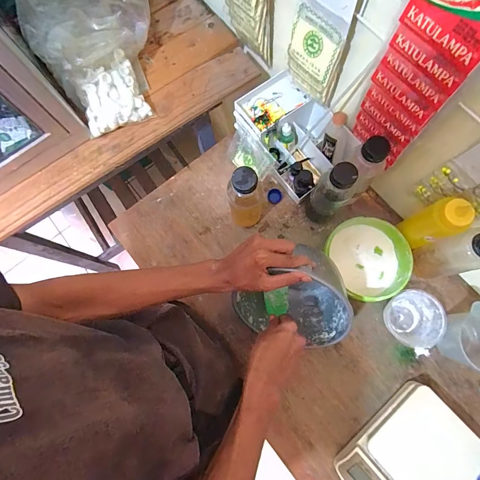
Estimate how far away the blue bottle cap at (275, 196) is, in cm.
66.1
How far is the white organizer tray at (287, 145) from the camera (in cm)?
64.1
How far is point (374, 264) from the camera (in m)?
0.560
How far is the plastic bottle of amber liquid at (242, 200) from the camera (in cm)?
56.3
